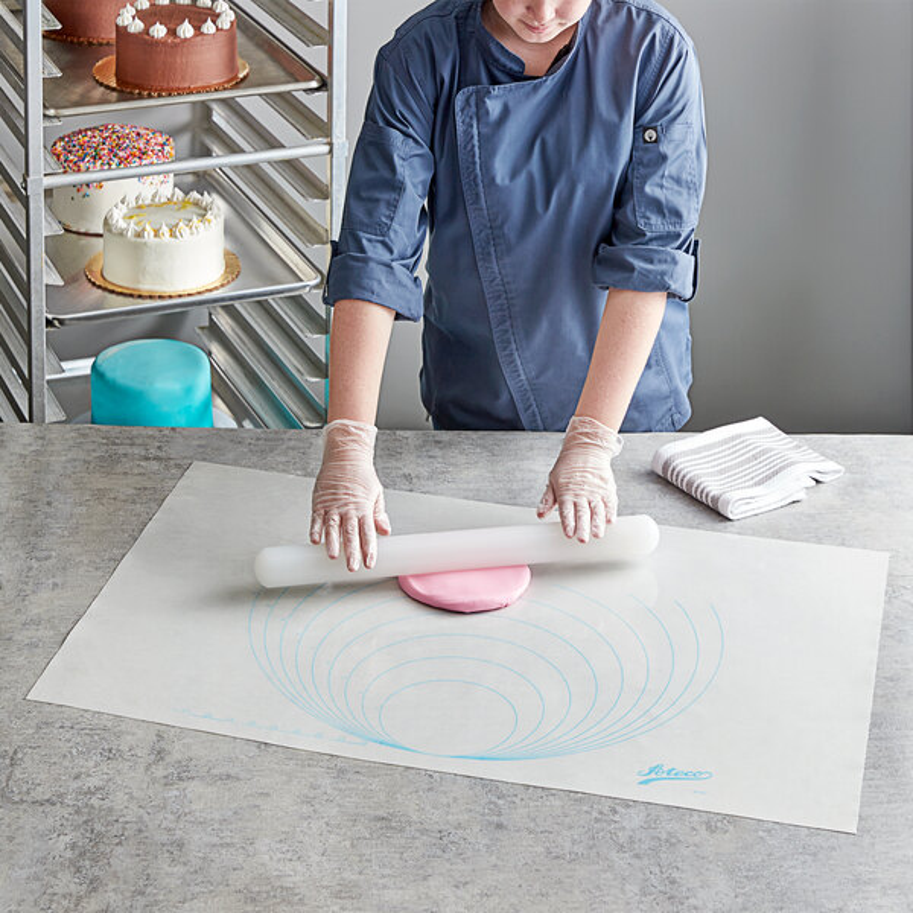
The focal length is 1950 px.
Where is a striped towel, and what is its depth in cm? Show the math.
Location: (743, 467)
Opposite edges: (653, 464), (842, 472)
Size in the image = √((842 - 653)² + (472 - 464)²) = 189 px
Actual size ≈ 25.6 cm
Depth = focal length · actual size / size in the image = 1950 · 25.6 / 189 = 264.1 cm
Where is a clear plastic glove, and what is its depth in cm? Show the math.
Location: (349, 495)
Opposite edges: (346, 419), (350, 569)
Size in the image = √((350 - 346)² + (569 - 419)²) = 150 px
Actual size ≈ 18.8 cm
Depth = focal length · actual size / size in the image = 1950 · 18.8 / 150 = 244.4 cm
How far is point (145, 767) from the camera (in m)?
2.09
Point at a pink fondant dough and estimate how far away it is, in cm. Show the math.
Location: (467, 588)
Opposite edges: (404, 591), (528, 585)
Size in the image = √((528 - 404)² + (591 - 585)²) = 124 px
Actual size ≈ 15.0 cm
Depth = focal length · actual size / size in the image = 1950 · 15.0 / 124 = 235.9 cm
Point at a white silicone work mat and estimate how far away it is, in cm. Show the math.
Location: (510, 676)
Opposite edges: (84, 621), (869, 694)
Size in the image = √((869 - 84)² + (694 - 621)²) = 788 px
Actual size ≈ 90.8 cm
Depth = focal length · actual size / size in the image = 1950 · 90.8 / 788 = 224.7 cm
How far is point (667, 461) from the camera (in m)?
2.63
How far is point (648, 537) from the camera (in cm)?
240.1
